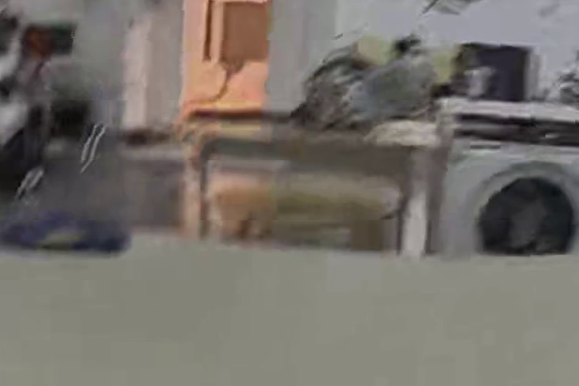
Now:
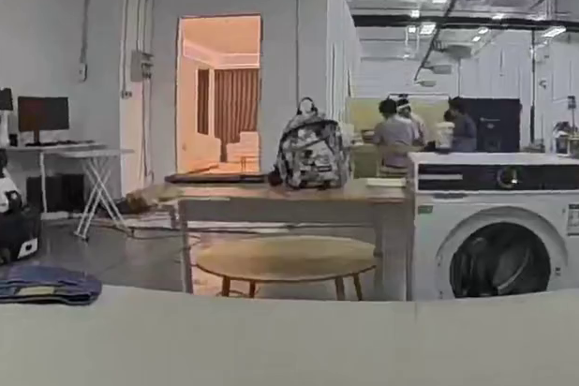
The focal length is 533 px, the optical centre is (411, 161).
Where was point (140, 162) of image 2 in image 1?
[144, 92]
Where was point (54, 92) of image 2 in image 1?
[61, 19]
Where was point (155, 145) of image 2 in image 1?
[160, 75]
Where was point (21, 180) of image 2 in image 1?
[24, 109]
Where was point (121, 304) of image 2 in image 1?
[152, 255]
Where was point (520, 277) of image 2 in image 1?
[538, 233]
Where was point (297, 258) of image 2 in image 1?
[316, 201]
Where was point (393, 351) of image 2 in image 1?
[450, 314]
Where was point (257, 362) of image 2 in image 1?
[311, 321]
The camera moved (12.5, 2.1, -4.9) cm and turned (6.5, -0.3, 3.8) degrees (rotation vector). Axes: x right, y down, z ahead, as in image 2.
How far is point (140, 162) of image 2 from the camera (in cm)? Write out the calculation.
In image 1: (144, 92)
Lens distortion: too large to triangulate
Depth: about 613.9 cm
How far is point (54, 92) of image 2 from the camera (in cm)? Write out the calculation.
In image 1: (61, 19)
Lens distortion: too large to triangulate
Depth: about 533.6 cm
